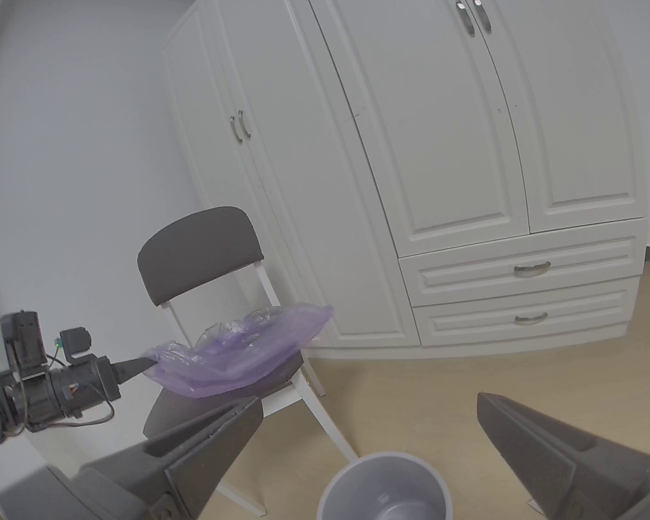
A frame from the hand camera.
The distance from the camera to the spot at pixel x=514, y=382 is 527mm.
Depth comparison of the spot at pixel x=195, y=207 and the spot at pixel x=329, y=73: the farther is the spot at pixel x=195, y=207.
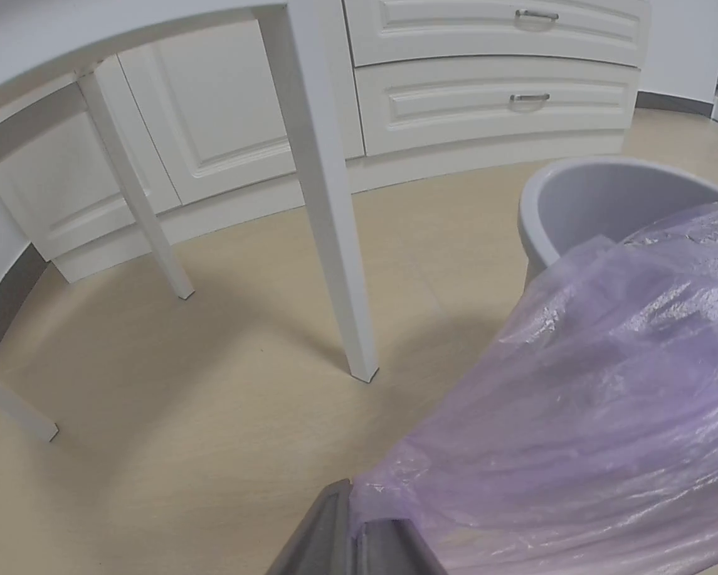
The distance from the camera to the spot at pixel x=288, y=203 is 709mm.
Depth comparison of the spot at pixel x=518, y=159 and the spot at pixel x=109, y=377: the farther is the spot at pixel x=518, y=159.
